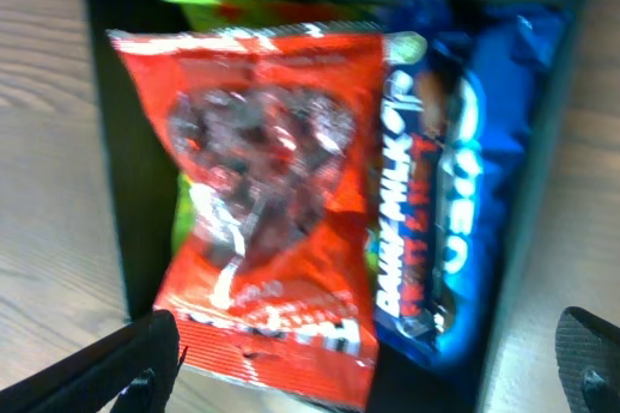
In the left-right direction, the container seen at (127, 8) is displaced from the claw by 11 cm left.
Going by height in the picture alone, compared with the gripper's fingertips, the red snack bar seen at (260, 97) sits higher.
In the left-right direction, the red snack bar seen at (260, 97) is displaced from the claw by 4 cm left.
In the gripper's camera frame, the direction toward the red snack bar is up.
